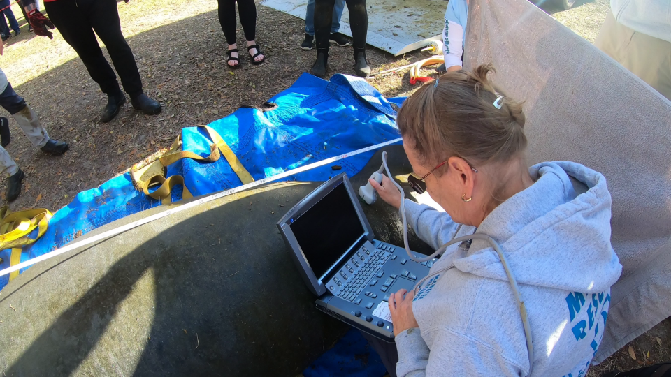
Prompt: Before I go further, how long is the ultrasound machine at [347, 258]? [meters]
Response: Approx. 0.362 m

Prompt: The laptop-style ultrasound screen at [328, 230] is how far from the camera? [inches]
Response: Approx. 39.1 in

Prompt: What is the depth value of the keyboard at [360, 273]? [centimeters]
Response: Approx. 101.4 cm

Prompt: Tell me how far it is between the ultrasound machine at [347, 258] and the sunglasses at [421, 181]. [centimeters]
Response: Approx. 26.5 cm

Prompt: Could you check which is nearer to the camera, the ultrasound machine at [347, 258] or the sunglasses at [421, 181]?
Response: The sunglasses

